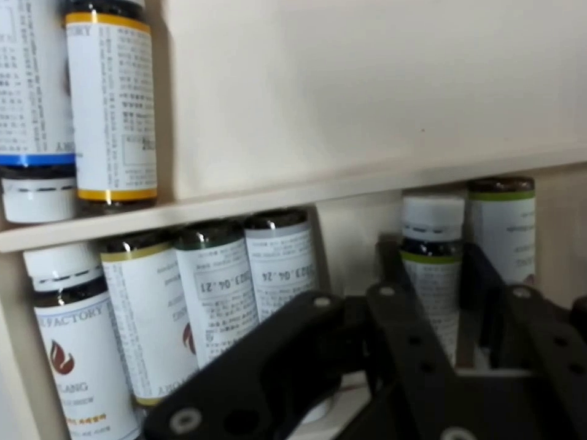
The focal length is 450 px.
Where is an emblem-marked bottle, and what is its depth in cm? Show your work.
Position in the image: (137, 255)
Edges: (117, 325), (186, 309)
Apparent span = √((186 − 117)² + (325 − 309)²) = 71 px
Real span ≈ 2.3 cm
Depth = focal length × real span / apparent span = 450 × 2.3 / 71 = 14.6 cm
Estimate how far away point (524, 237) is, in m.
0.17
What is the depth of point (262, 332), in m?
0.11
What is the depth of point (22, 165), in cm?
14.2
